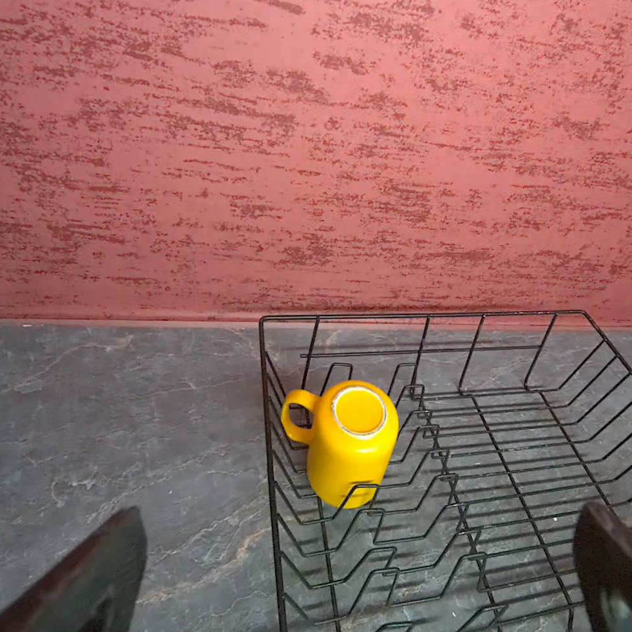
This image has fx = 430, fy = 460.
The width of the yellow mug is 9.2 cm.
The yellow mug is at a depth of 38.3 cm.
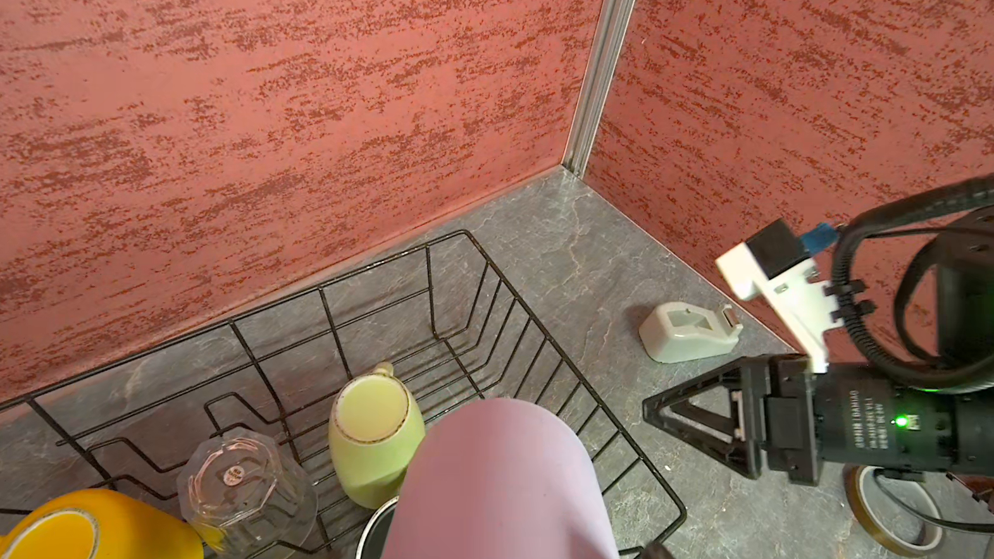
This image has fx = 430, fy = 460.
The width of the white tape dispenser is 6.7 cm.
The pale green mug is at a depth of 30.9 cm.
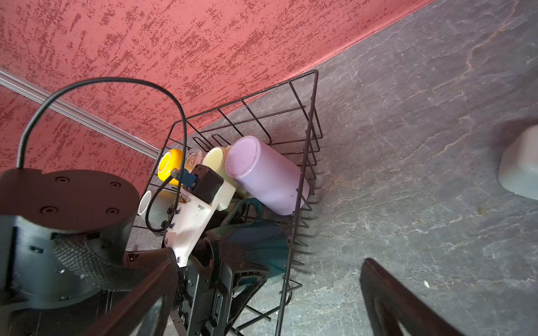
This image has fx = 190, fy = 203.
The width of the lilac tumbler is 6.7 cm.
The pale green mug @ 213,158 is at a depth of 32.8 cm.
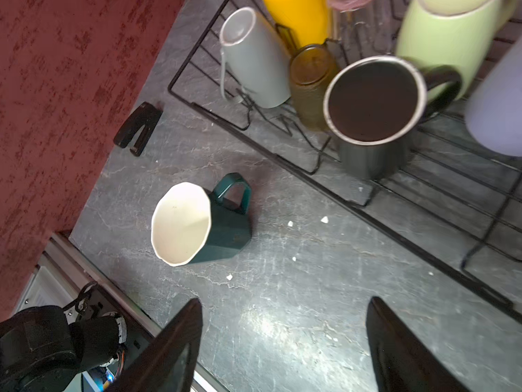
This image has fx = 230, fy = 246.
The grey tabletop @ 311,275 is at a depth of 29.5 cm.
